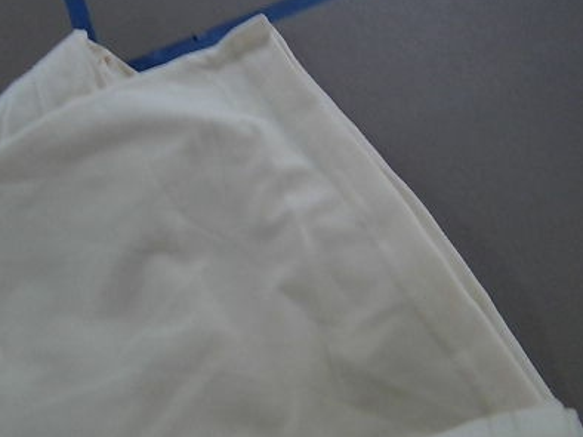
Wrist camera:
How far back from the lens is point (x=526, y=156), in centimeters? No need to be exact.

Approximately 29 centimeters

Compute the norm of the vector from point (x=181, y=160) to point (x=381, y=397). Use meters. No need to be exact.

Approximately 0.13 meters

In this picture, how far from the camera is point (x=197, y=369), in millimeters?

Approximately 274 millimeters

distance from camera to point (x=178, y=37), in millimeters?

Approximately 334 millimeters

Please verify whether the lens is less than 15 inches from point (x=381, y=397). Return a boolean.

True

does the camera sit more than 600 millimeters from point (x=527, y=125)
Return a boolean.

False

